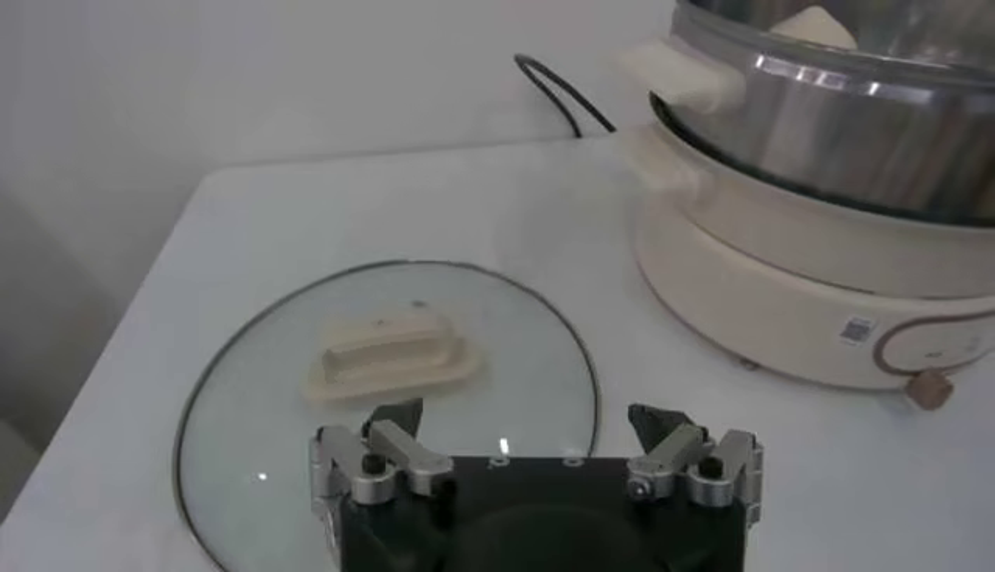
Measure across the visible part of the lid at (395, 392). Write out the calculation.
Actual span ≈ 29.2 cm
Edges: (176, 490), (564, 318)
Apparent span = √((564 - 176)² + (490 - 318)²) = 424 px
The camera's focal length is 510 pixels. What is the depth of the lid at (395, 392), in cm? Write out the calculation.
Depth = focal length × actual span / apparent span = 510 × 29.2 / 424 = 35.1 cm
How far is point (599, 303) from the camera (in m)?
0.443
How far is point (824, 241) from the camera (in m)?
0.308
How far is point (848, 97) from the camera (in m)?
0.262
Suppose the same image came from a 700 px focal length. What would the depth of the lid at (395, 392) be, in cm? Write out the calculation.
Depth = focal length × actual span / apparent span = 700 × 29.2 / 424 = 48.2 cm
